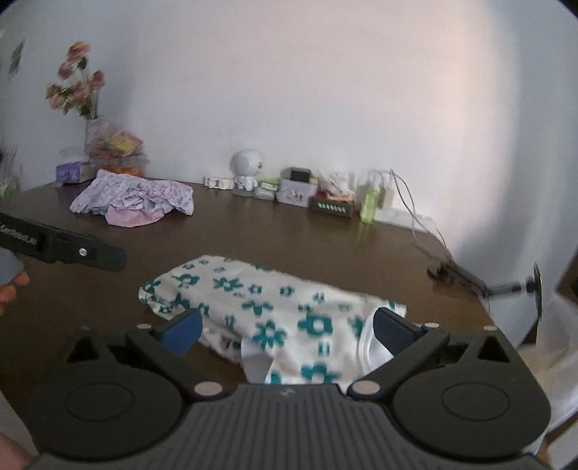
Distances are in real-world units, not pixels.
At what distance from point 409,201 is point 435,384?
2.429 feet

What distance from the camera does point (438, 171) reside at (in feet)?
2.173

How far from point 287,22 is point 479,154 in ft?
2.245

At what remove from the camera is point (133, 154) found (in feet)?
2.686

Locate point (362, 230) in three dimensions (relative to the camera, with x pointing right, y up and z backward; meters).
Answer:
(0.166, 0.035, -0.609)

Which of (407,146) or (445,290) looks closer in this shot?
(445,290)

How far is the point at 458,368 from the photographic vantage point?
0.057 metres

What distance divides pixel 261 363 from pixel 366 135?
67.2 cm

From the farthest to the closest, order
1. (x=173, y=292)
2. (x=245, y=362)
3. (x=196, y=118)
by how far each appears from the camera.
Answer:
1. (x=196, y=118)
2. (x=173, y=292)
3. (x=245, y=362)

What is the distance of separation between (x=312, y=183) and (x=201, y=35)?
647mm

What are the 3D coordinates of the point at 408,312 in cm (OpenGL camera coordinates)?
(15.7, -9.0, -32.7)

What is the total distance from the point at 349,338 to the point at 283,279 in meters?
0.105

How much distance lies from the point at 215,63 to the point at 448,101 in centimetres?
71.5

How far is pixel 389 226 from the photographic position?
0.667 metres

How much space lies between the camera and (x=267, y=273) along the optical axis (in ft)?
0.995

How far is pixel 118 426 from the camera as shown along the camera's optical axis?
0.037 meters

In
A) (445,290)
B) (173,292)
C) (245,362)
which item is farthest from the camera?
(445,290)

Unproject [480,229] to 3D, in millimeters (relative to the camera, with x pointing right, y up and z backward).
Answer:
(580, 48, -676)

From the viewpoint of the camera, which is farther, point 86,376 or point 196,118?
point 196,118

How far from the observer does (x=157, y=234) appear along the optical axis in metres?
0.452

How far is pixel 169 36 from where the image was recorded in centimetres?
68.3

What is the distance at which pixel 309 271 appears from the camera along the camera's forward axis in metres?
0.403
